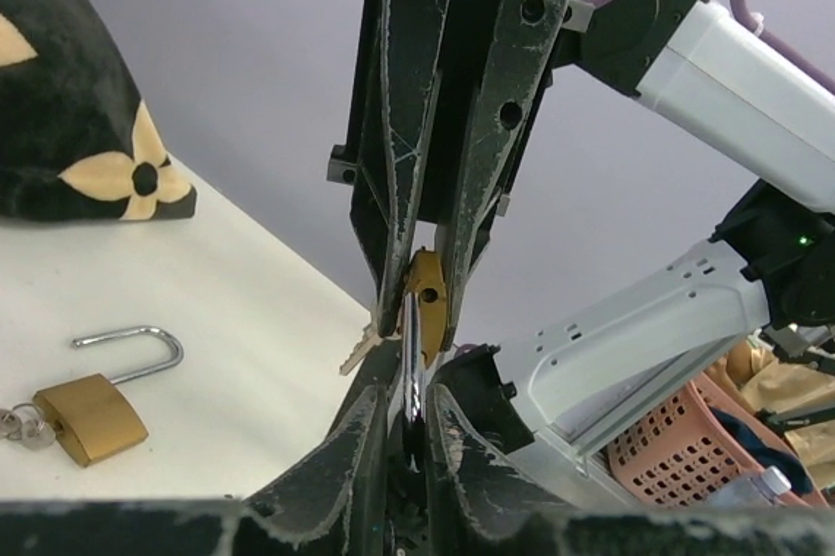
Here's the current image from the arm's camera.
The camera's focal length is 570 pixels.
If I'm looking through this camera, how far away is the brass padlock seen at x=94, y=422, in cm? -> 35.4
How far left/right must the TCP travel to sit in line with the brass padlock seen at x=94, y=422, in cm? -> 19.7 to the left
